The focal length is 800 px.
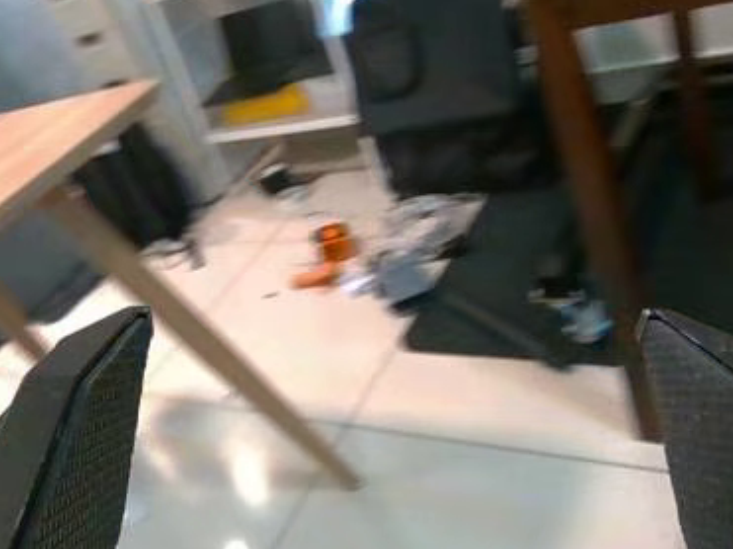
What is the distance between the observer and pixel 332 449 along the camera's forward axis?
1117mm

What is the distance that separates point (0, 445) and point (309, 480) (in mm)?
1137

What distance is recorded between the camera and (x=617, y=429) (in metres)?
1.063

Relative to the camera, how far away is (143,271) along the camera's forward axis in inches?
35.07

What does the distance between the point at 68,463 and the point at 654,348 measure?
0.076 metres

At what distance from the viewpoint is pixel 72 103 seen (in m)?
0.925

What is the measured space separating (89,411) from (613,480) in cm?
100.4

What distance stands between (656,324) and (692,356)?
0.014 meters

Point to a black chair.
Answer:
(439, 64)

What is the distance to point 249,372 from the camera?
39.22 inches

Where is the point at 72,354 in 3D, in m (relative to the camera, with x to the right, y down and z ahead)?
(-0.034, 0.009, 0.091)

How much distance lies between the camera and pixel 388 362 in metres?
1.335

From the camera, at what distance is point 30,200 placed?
0.764 metres

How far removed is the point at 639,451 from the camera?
3.361 ft

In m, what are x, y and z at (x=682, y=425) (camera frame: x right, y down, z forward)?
(0.039, 0.018, 0.103)
